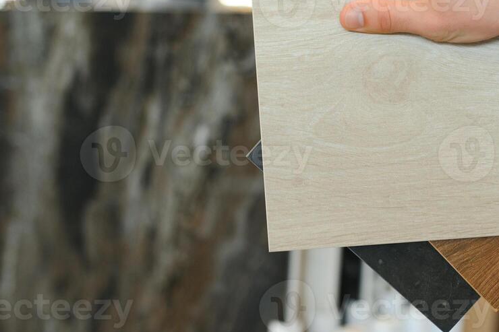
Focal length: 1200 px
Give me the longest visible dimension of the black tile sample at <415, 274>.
0.200 m or so.
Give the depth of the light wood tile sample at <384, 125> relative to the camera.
That's 0.872 m.
